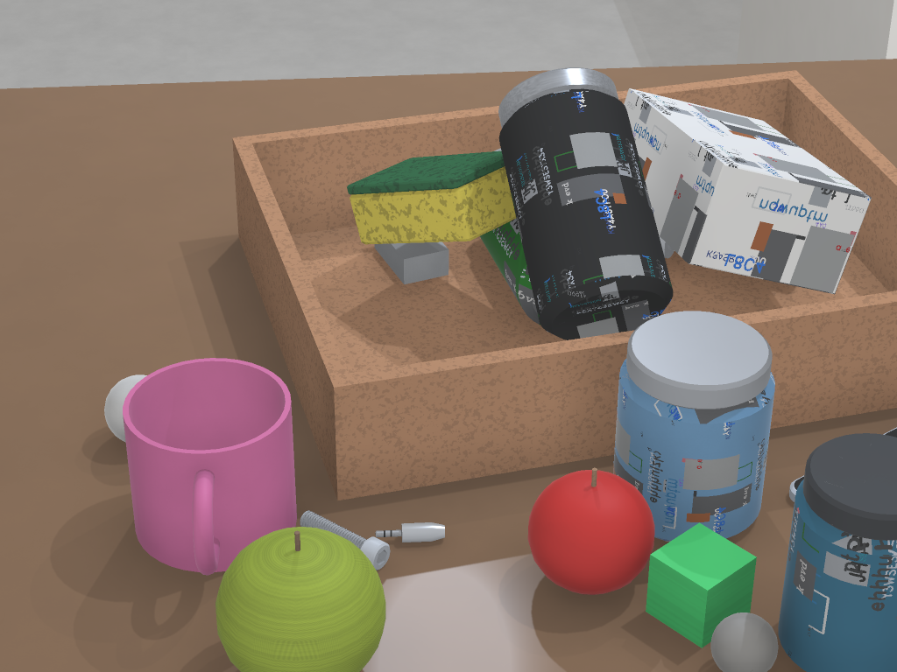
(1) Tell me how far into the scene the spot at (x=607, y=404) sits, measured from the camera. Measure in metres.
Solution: 1.048
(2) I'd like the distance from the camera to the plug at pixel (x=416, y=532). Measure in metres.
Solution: 0.996
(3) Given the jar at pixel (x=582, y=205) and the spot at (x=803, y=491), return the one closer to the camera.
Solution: spot at (x=803, y=491)
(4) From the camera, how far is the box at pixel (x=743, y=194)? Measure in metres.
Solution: 1.093
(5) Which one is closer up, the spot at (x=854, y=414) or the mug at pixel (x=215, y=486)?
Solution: mug at pixel (x=215, y=486)
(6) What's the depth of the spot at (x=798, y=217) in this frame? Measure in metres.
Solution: 1.108
